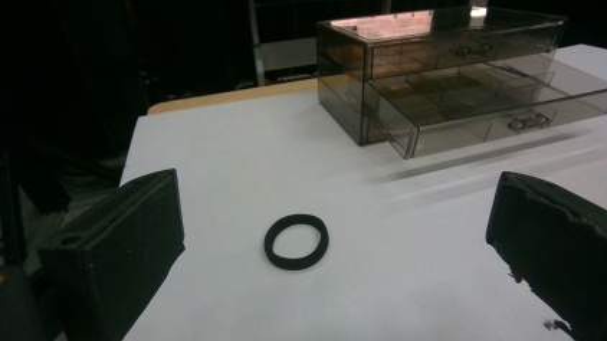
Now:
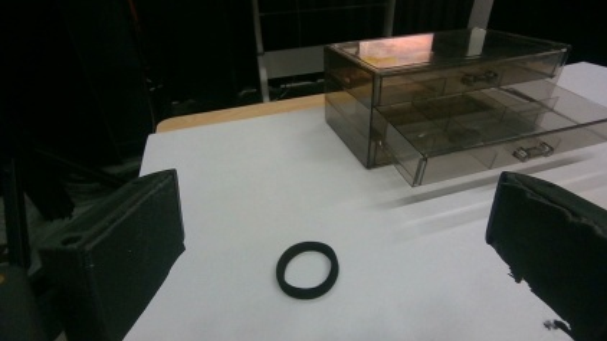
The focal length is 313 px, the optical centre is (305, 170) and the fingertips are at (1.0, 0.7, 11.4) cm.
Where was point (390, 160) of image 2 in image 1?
[384, 137]
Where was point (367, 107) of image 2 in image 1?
[359, 81]
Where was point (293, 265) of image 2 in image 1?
[282, 236]
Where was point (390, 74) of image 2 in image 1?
[381, 45]
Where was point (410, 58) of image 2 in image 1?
[403, 31]
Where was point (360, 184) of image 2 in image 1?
[352, 161]
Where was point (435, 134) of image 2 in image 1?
[428, 109]
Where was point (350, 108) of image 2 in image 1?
[343, 85]
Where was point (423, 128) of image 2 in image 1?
[417, 103]
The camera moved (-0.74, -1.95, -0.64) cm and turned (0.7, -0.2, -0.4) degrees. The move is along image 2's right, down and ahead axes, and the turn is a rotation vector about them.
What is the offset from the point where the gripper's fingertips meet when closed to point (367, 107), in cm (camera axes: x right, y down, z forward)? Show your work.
Match in image 1: (359, 81)
Lens distortion: small
Without the rotation = (359, 81) rotated by (-0.7, 0.2, 0.4) degrees = (361, 85)
Shift in y = 85 − 107 = -22 px
Pixels from centre = 85 − 170 = -85 px
Depth = (focal length × move down − pixels from centre × move ahead) ÷ shift = (313 × (-1.95) − (-85) × (-0.64)) ÷ (-22) = (-610.35 − 54.4) ÷ (-22) = -664.75 ÷ (-22) = 30.2 cm
Right of the camera = (x − centre x) × depth ÷ focal length = (367 − 305) × 30.2 ÷ 313 = 6.0 cm
Down from the camera = (y − centre y) × depth ÷ focal length = (107 − 170) × 30.2 ÷ 313 = -6.1 cm
Offset = (right, down, depth) − fingertips = (6.0, -6.1, 30.2) − (1.0, 0.7, 11.4) = (5.0, -6.8, 18.8) cm
Is that point where the fingertips would close? no
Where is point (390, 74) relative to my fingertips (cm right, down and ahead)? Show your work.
Match in image 1: (381, 45)
Lens distortion: small
Without the rotation = (381, 45) rotated by (-0.7, 0.2, 0.4) degrees = (383, 50)
Shift in y = 50 − 74 = -24 px
Pixels from centre = 50 − 170 = -120 px
Depth = (focal length × move down − pixels from centre × move ahead) ÷ shift = (313 × (-1.95) − (-120) × (-0.64)) ÷ (-24) = (-610.35 − 76.8) ÷ (-24) = -687.15 ÷ (-24) = 28.6 cm
Right of the camera = (x − centre x) × depth ÷ focal length = (390 − 305) × 28.6 ÷ 313 = 7.8 cm
Down from the camera = (y − centre y) × depth ÷ focal length = (74 − 170) × 28.6 ÷ 313 = -8.8 cm
Offset = (right, down, depth) − fingertips = (7.8, -8.8, 28.6) − (1.0, 0.7, 11.4) = (6.8, -9.5, 17.2) cm
Is that point where the fingertips would close? no
